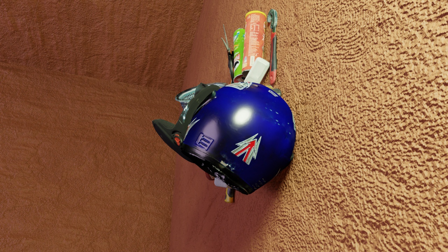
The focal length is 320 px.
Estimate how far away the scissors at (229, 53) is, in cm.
119.8
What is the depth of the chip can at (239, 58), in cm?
118.8
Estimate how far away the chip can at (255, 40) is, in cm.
107.0
